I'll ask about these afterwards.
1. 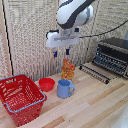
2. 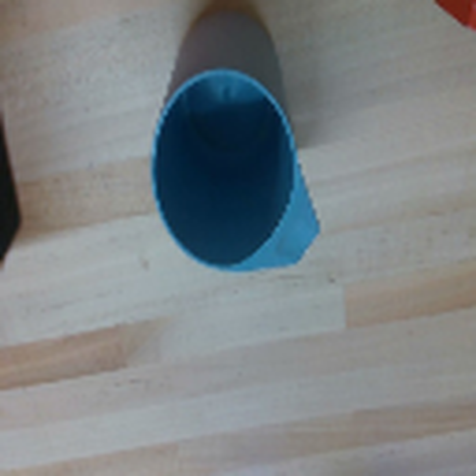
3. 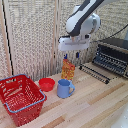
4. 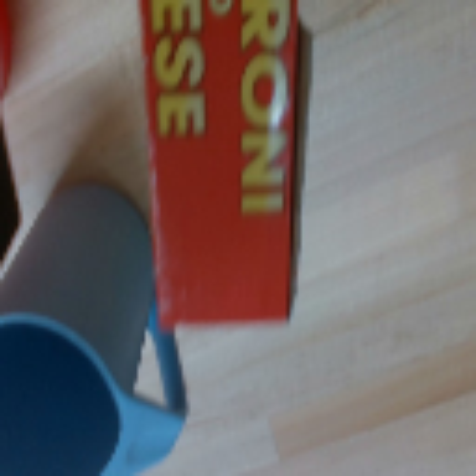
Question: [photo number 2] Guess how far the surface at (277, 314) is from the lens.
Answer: 374 mm.

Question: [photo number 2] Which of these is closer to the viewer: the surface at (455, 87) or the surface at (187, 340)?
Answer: The surface at (455, 87).

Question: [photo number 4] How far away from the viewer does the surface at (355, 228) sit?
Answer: 284 mm.

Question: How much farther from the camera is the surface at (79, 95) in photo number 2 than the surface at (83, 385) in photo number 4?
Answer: 59 mm.

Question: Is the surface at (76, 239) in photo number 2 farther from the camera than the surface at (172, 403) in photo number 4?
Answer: Yes.

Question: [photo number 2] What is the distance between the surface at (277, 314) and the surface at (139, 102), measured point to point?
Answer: 164 mm.

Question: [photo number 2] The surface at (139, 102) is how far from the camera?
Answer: 317 mm.

